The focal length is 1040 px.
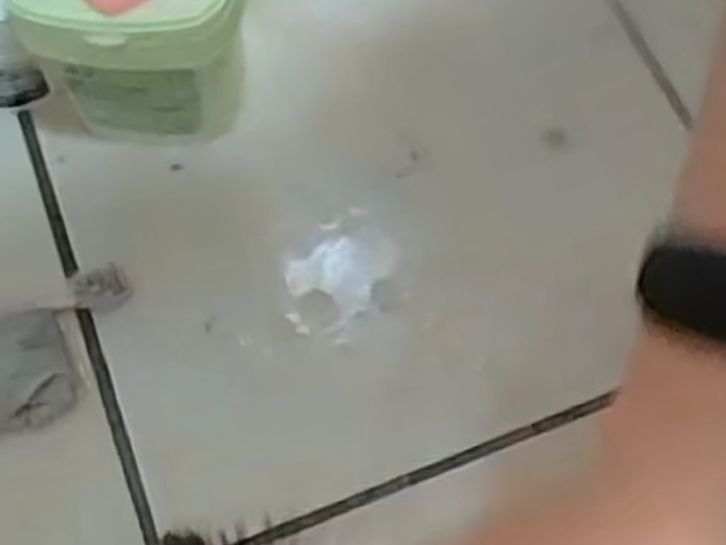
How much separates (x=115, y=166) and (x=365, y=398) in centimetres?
16.6

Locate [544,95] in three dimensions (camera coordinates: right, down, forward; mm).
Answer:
(93, -90, 529)

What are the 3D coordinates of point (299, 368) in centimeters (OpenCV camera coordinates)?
(-2.8, 4.2, 46.5)

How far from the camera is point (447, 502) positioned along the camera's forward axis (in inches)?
17.38

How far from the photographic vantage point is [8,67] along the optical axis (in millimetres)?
478

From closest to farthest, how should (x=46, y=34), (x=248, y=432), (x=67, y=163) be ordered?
(x=46, y=34), (x=248, y=432), (x=67, y=163)

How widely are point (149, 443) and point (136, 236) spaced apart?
0.321 feet

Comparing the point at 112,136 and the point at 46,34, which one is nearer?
the point at 46,34

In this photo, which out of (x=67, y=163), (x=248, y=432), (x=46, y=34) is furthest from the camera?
(x=67, y=163)

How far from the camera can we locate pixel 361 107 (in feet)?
1.730

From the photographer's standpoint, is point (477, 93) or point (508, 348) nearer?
point (508, 348)

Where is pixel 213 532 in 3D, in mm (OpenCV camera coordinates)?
(-62, 106, 433)

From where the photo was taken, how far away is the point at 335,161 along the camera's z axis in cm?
50.9

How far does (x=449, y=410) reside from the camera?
0.462 metres

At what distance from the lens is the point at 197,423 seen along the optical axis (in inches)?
17.71

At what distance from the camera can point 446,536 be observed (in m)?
0.436

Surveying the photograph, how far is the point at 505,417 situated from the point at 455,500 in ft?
0.141

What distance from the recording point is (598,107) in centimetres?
51.9

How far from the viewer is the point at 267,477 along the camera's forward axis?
1.462 feet

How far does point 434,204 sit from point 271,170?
0.081 m

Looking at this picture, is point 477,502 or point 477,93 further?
point 477,93

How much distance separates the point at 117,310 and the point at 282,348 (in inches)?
2.98

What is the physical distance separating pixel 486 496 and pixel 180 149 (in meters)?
0.216
